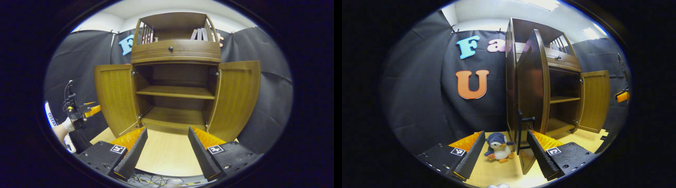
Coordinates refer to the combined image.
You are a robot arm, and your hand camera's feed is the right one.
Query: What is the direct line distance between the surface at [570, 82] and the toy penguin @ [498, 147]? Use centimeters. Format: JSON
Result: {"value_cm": 71.7}
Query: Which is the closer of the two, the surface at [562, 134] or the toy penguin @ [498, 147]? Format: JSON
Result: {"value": "toy penguin @ [498, 147]"}
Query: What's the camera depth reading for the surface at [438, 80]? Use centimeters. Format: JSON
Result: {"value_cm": 47.7}
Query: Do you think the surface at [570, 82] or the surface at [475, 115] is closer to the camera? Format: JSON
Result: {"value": "surface at [570, 82]"}
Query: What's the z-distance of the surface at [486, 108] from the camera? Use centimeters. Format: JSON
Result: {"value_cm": 71.5}
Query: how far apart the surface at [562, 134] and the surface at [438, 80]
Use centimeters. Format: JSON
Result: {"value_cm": 113.4}
